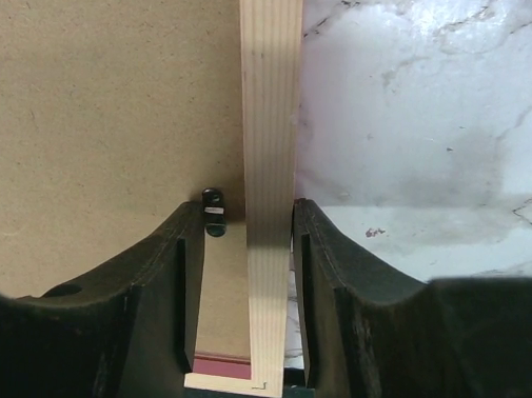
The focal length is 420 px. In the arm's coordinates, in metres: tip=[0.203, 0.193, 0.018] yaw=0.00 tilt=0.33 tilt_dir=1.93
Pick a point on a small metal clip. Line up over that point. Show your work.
Small metal clip: pixel (212, 196)
Spot straight below the gripper: (250, 210)
Error right in the image ≈ -0.013 m
Error up in the image ≈ 0.006 m
Image right, in the arm's axes = (cos(yaw), sin(yaw)) = (cos(0.00), sin(0.00)) = (1.000, 0.000)
Image up, in the arm's axes = (-sin(yaw), cos(yaw)) = (0.000, 1.000)
Move = error right × image right + error up × image up = -0.013 × (1.000, 0.000) + 0.006 × (0.000, 1.000) = (-0.013, 0.006) m
New position = tip + move = (0.203, 0.193) + (-0.013, 0.006) = (0.190, 0.199) m
Distance to move = √((-0.013)² + 0.006²) = 0.014 m
Lined up before the move (within 0.02 m)? 0.014 < 0.02, so yes
